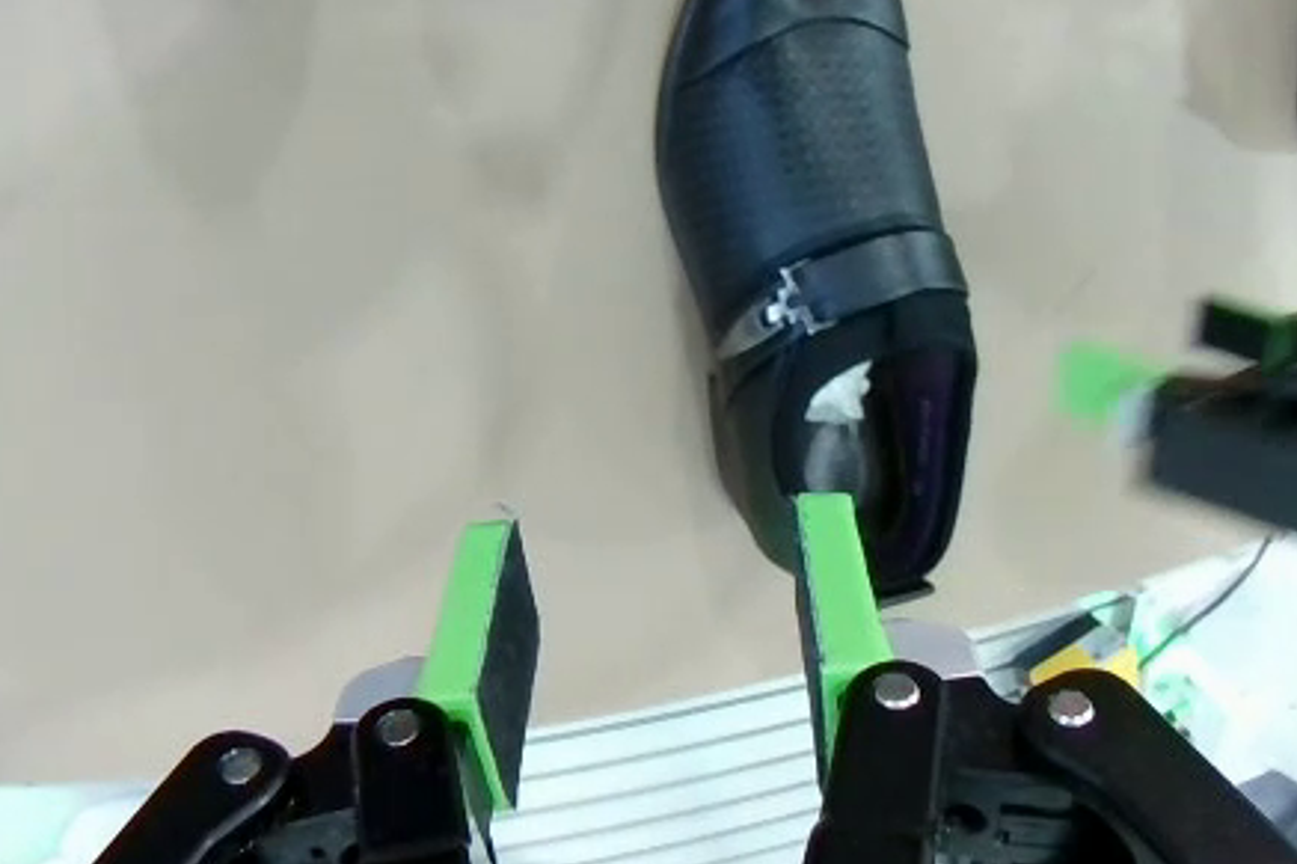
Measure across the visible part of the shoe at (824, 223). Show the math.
Real span ≈ 9.4 cm
Opposite edges: (679, 255), (934, 200)
Apparent span = √((934 − 679)² + (255 − 200)²) = 261 px
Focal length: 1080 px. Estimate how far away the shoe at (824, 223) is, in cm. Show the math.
Depth = focal length × real span / apparent span = 1080 × 9.4 / 261 = 38.9 cm
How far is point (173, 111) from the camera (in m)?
0.342
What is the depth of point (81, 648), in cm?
37.8
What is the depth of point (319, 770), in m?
0.100
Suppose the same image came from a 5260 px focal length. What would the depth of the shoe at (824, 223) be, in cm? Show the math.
Depth = focal length × real span / apparent span = 5260 × 9.4 / 261 = 189.4 cm
